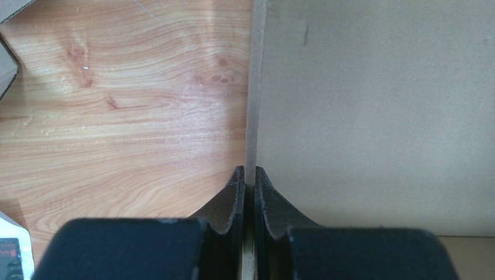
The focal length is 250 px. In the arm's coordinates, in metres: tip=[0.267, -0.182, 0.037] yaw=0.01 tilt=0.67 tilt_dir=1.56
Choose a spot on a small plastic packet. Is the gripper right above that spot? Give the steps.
Small plastic packet: pixel (16, 252)
Where the gripper would land: (249, 158)
Offset right in the image: about -0.178 m
Offset up in the image: about -0.077 m
Image right, in the arm's axes = (cos(yaw), sin(yaw)) = (cos(0.01), sin(0.01)) = (1.000, 0.010)
Image up, in the arm's axes = (-sin(yaw), cos(yaw)) = (-0.010, 1.000)
Move = offset right * image right + offset up * image up = -0.178 * (1.000, 0.010) + (-0.077) * (-0.010, 1.000) = (-0.177, -0.079) m
Goal = tip + move = (0.267, -0.182) + (-0.177, -0.079) = (0.090, -0.261) m
Distance to move = sqrt((-0.177)^2 + (-0.079)^2) = 0.194 m
Lined up (within 0.02 m)? 0.194 >= 0.02, so no
